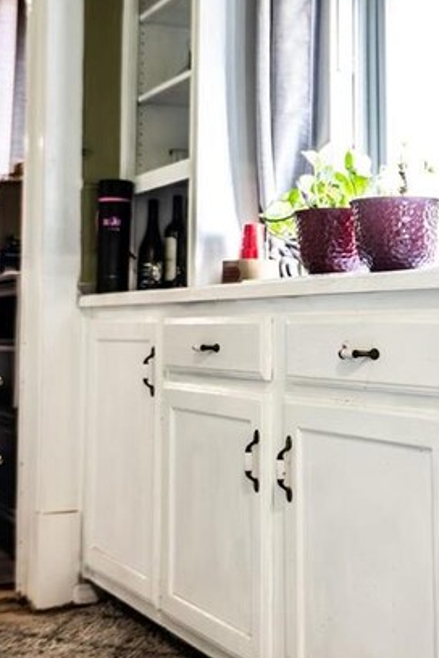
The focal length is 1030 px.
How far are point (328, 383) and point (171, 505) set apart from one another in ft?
2.47

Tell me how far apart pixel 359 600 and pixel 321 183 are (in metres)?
0.88

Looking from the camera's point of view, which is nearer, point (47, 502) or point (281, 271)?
point (281, 271)

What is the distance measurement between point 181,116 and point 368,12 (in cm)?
80

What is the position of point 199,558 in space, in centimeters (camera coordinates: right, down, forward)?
(-4, 50, 232)

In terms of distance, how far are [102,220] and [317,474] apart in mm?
1410

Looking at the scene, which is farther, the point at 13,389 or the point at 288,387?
the point at 13,389

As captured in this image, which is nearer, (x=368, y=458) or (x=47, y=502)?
(x=368, y=458)

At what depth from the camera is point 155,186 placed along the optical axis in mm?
3034

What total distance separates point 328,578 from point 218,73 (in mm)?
1471

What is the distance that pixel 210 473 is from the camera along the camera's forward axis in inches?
89.8

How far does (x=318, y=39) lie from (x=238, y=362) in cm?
97

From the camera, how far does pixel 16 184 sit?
13.7 feet

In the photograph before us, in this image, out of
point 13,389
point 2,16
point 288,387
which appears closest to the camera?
point 288,387

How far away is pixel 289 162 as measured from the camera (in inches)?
102

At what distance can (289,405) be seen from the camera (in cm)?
198

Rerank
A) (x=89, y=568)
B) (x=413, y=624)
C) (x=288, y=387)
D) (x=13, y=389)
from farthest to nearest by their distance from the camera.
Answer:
(x=13, y=389) → (x=89, y=568) → (x=288, y=387) → (x=413, y=624)

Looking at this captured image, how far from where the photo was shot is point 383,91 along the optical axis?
8.60ft

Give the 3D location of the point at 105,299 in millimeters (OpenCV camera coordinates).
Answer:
(-318, -87, 2920)

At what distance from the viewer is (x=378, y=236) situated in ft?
6.41

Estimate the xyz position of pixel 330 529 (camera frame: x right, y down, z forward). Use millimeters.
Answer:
(195, 350, 1846)

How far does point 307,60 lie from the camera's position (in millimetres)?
2576

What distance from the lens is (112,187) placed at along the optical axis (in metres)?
3.05
